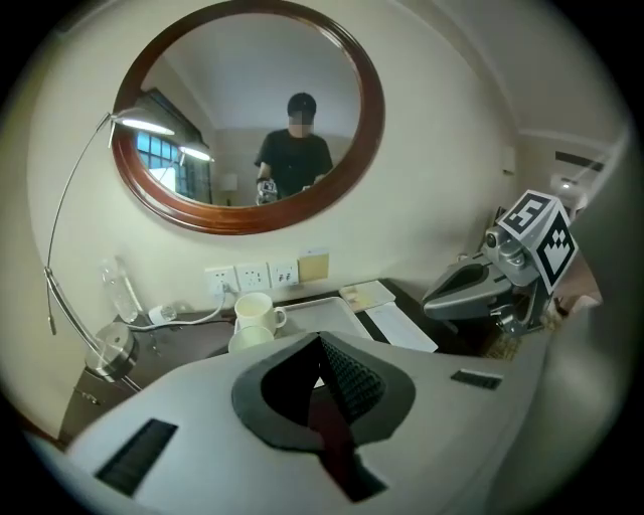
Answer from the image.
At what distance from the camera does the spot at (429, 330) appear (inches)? around 14 inches
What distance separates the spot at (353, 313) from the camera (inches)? around 16 inches
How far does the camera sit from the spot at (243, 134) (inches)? around 11 inches
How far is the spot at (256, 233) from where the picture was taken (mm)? around 397 millimeters
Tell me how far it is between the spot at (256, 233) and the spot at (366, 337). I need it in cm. around 40 centimeters
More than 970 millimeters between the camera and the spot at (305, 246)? no
